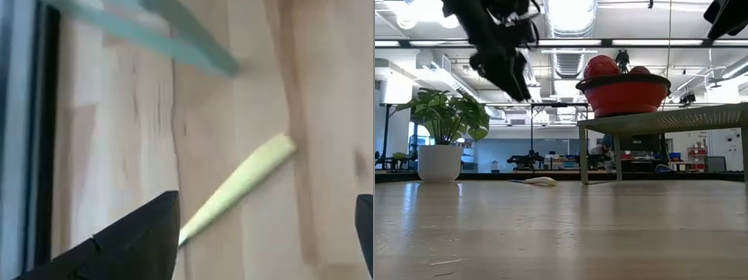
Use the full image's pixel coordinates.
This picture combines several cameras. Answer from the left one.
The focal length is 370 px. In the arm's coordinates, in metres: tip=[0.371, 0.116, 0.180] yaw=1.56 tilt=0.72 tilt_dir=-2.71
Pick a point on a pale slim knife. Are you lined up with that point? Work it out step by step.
Pale slim knife: at (235, 188)
Spot straight below the gripper: (334, 233)
Offset right in the image ≈ -0.068 m
Offset up in the image ≈ 0.034 m
Image right, in the arm's axes = (cos(yaw), sin(yaw)) = (cos(1.56), sin(1.56)) = (0.011, 1.000)
Image up, in the arm's axes = (-sin(yaw), cos(yaw)) = (-1.000, 0.011)
Move = offset right × image right + offset up × image up = -0.068 × (0.011, 1.000) + 0.034 × (-1.000, 0.011) = (-0.035, -0.068) m
New position = tip + move = (0.371, 0.116) + (-0.035, -0.068) = (0.336, 0.048) m
Length of the move = √((-0.035)² + (-0.068)²) = 0.076 m
Lined up (within 0.02 m)? 0.076 ≥ 0.02, so no
